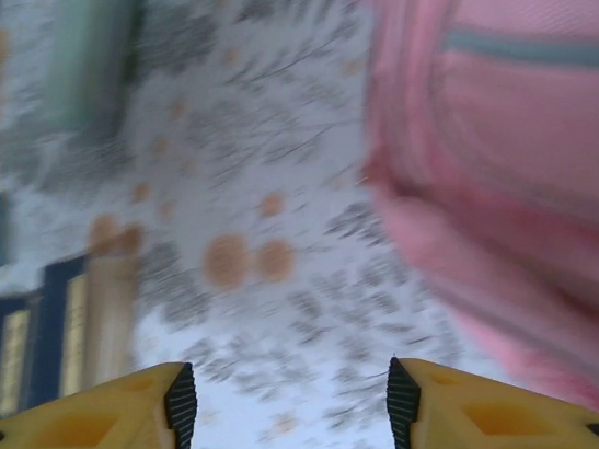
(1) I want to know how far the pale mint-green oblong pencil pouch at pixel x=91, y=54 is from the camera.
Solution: 363 mm
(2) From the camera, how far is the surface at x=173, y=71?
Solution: 366 mm
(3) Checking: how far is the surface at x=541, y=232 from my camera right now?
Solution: 202 mm
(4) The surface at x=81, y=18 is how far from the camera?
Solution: 369 mm
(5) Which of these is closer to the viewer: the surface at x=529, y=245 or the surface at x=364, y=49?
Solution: The surface at x=529, y=245
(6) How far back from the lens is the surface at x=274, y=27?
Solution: 315 mm
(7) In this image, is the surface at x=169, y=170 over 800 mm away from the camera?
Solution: No
